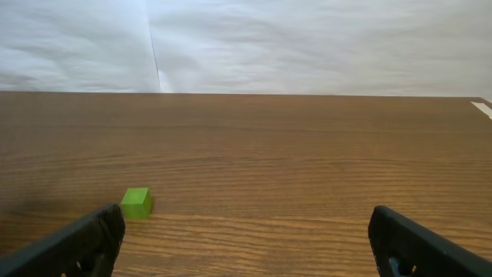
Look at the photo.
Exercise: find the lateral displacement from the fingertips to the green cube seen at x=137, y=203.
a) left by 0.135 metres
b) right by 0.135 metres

a

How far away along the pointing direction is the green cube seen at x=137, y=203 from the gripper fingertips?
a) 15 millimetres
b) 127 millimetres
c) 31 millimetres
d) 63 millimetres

b

